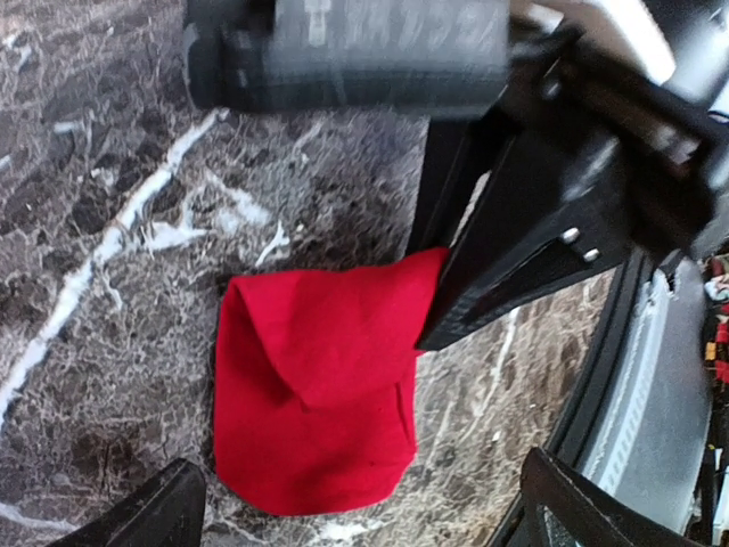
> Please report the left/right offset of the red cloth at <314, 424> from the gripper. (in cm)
1.5 cm left or so.
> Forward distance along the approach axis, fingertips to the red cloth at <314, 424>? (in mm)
30 mm ahead.
